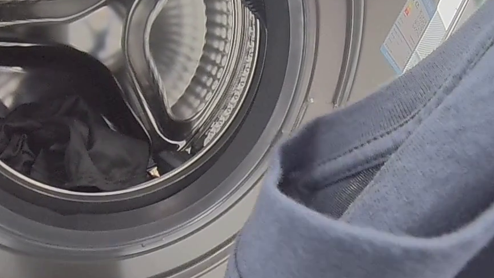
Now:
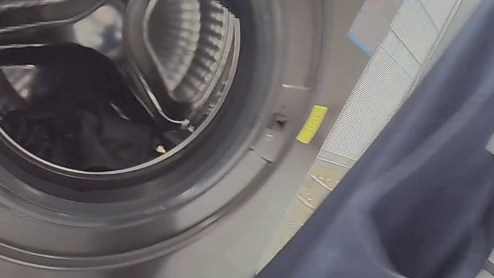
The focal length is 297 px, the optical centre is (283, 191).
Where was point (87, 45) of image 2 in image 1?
[81, 49]
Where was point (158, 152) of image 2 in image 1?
[152, 175]
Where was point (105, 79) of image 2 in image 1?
[98, 88]
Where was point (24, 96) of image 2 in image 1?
[7, 104]
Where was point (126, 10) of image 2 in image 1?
[127, 14]
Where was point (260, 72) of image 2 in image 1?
[287, 82]
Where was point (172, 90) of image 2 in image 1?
[170, 108]
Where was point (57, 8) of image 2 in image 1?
[51, 6]
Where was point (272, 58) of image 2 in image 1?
[301, 67]
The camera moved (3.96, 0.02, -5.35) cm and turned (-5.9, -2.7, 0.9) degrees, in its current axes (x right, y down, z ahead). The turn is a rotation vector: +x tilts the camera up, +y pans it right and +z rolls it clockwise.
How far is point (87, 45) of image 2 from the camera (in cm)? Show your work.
In image 1: (81, 49)
Lens distortion: too large to triangulate
Depth by eye ≈ 40.0 cm
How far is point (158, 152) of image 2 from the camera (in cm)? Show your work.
In image 1: (152, 175)
Lens distortion: too large to triangulate
Depth by eye ≈ 41.9 cm
